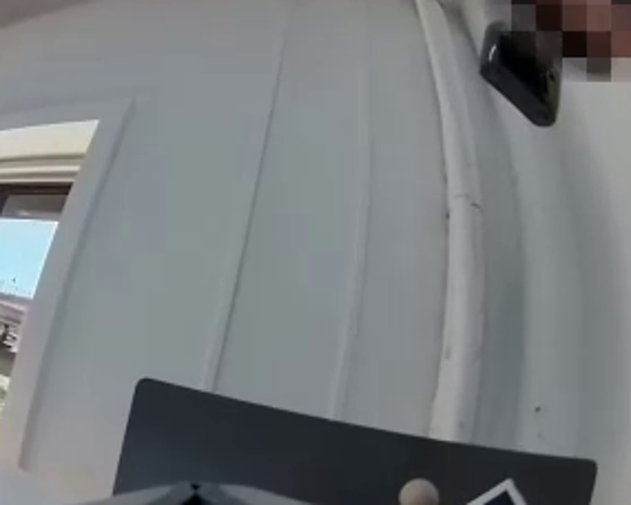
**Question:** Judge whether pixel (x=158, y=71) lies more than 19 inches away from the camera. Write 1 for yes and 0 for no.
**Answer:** 1

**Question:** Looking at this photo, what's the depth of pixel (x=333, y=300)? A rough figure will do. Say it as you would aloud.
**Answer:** thirty-two inches

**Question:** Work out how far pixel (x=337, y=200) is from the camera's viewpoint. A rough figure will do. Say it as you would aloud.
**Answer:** thirty-six inches

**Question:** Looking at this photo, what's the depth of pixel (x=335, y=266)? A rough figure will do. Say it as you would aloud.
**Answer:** thirty-three inches

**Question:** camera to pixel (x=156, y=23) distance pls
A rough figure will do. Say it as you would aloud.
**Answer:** forty-seven inches

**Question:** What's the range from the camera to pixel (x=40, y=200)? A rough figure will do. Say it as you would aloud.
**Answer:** forty-four inches

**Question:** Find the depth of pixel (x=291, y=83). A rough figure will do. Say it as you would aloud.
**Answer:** forty-two inches

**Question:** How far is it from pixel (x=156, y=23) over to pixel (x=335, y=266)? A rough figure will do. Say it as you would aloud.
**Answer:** fifty inches

